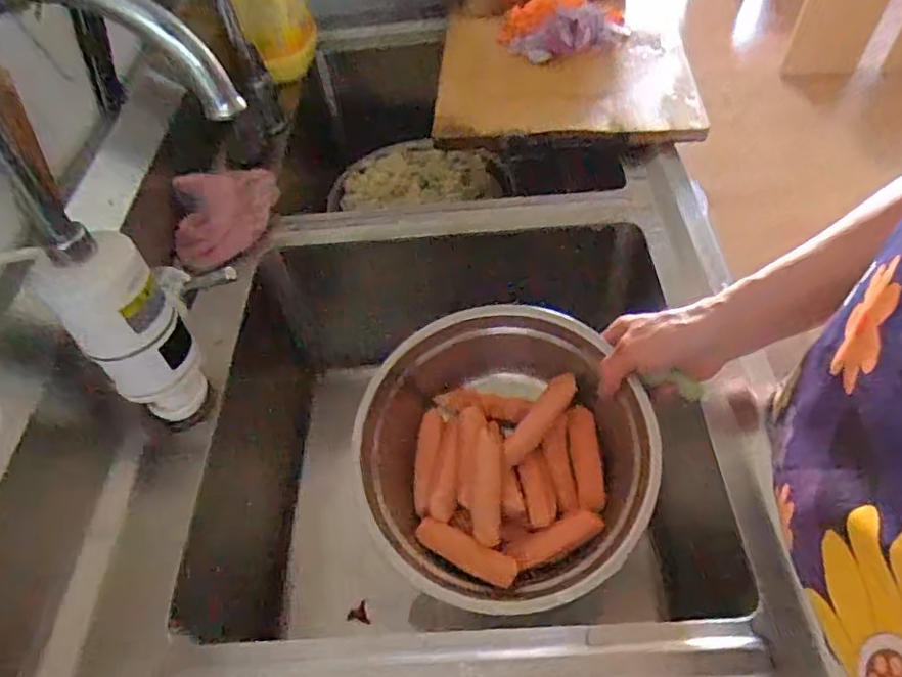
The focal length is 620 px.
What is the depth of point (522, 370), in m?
0.498
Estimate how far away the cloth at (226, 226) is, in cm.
65.2
